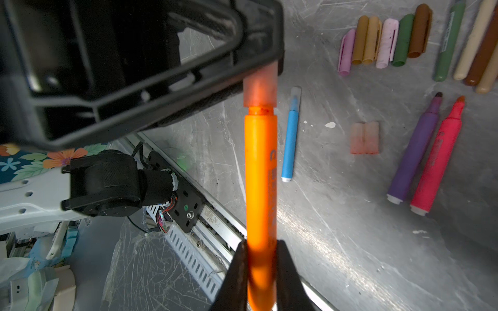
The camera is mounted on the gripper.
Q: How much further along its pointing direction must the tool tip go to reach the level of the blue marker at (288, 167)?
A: ~15.2 cm
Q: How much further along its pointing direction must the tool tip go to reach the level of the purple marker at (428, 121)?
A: ~11.7 cm
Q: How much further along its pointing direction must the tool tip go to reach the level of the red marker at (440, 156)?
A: ~9.3 cm
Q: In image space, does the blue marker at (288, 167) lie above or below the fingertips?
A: above
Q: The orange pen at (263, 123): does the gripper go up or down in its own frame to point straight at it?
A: up
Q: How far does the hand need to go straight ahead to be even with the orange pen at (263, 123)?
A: ~0.6 cm
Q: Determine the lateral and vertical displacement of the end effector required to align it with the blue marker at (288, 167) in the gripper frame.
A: 4.3 cm to the right, then 4.7 cm down
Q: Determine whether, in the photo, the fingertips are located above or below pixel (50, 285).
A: above
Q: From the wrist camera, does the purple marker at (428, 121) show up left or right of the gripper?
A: right
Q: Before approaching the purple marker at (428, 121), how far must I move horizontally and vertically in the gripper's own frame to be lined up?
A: 18.3 cm to the right, then 2.9 cm up
